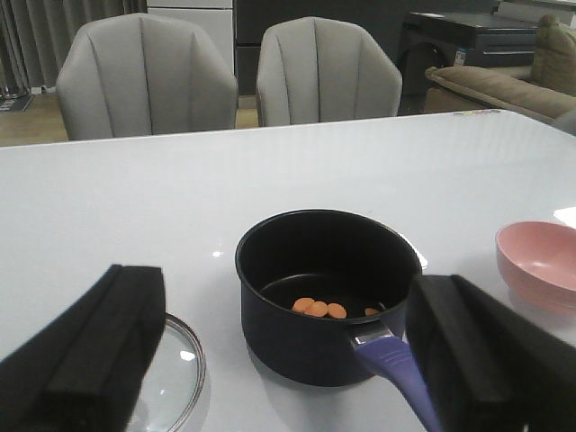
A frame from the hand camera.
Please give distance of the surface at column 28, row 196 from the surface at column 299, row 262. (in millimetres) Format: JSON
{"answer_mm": 418}
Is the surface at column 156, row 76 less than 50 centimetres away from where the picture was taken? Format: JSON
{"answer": false}
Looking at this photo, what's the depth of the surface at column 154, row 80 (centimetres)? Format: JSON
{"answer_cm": 121.6}
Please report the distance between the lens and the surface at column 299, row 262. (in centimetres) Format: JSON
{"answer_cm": 49.6}
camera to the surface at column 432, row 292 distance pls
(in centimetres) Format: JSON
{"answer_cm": 9.8}
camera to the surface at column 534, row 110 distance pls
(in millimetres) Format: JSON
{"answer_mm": 1380}
